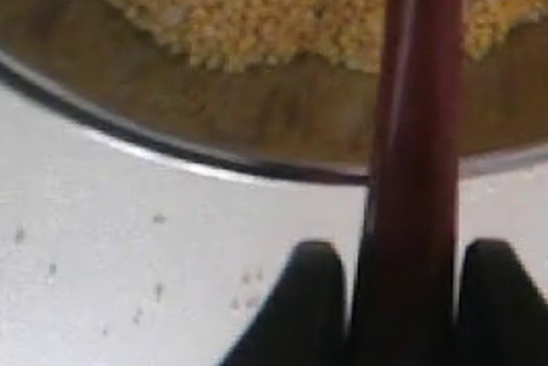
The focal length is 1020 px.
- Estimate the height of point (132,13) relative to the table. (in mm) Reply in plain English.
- Point (132,13) is 50 mm above the table.
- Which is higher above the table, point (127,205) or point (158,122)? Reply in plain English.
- Of point (127,205) and point (158,122), point (158,122) is higher.
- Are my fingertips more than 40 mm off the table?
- yes
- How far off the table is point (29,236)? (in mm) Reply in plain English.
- Point (29,236) is 0 mm above the table.
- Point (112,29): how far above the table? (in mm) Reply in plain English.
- Measured up from the table, point (112,29) is at 53 mm.
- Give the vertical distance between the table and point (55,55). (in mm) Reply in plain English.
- Relative to the table, the height of point (55,55) is 61 mm.
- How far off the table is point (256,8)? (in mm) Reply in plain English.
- Measured up from the table, point (256,8) is at 50 mm.
